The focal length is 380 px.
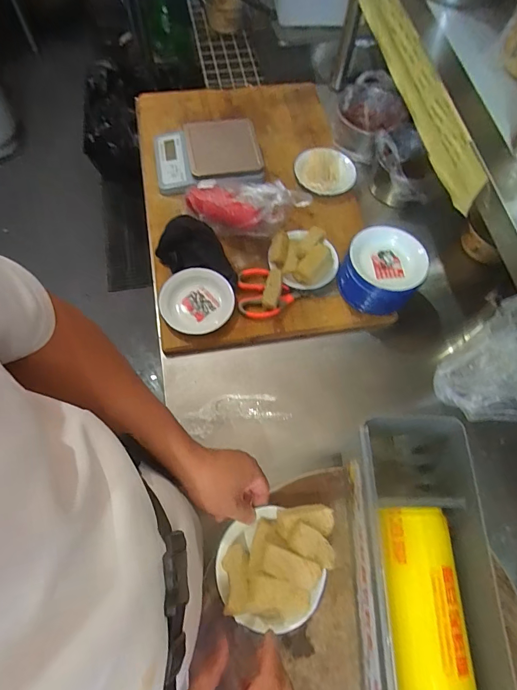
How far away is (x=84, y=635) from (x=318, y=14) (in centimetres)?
143.0

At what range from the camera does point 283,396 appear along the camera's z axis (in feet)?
2.259

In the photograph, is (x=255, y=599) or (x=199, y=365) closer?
(x=255, y=599)

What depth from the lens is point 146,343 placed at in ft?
5.040

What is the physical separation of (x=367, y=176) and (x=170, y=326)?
0.616 meters

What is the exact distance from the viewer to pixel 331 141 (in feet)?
3.055

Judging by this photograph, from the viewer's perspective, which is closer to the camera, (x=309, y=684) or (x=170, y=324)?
(x=309, y=684)

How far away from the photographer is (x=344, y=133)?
0.941m

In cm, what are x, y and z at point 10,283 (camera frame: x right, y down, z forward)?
(-20.3, -5.0, 31.3)

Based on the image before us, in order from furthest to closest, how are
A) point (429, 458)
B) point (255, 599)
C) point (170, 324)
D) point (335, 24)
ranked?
point (335, 24) > point (170, 324) > point (429, 458) > point (255, 599)

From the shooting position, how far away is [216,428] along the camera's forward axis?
2.097 feet

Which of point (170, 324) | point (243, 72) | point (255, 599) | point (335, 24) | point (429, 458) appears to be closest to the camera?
point (255, 599)

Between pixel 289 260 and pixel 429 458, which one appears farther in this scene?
pixel 289 260

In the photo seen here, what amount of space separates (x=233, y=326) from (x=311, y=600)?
0.427m

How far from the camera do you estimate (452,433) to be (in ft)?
1.564

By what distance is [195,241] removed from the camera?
0.732 meters

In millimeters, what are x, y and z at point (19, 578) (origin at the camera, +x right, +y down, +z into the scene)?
(-115, 113, 185)

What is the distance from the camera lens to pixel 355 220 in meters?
0.892

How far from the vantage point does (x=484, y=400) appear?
1.553 ft

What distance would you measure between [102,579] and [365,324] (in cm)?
61.0

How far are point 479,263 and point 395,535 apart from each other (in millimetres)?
621

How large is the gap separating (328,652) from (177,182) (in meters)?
0.827

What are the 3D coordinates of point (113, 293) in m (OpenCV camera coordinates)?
(-0.629, -0.222, 1.663)
